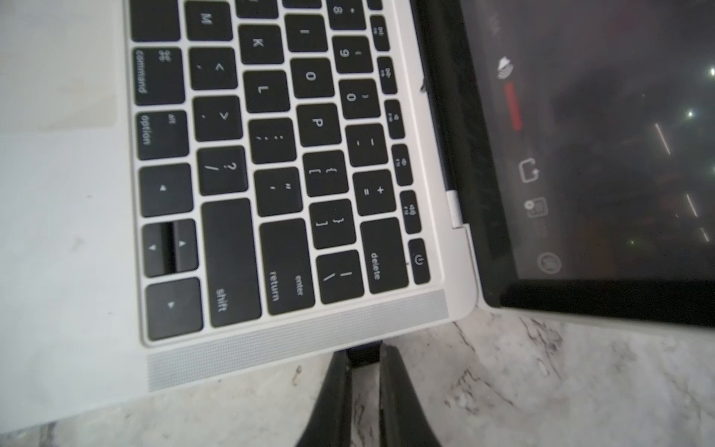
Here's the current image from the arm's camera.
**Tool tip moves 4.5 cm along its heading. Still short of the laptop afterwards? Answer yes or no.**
no

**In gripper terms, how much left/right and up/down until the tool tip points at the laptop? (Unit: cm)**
left: 2.8 cm, then up: 6.0 cm

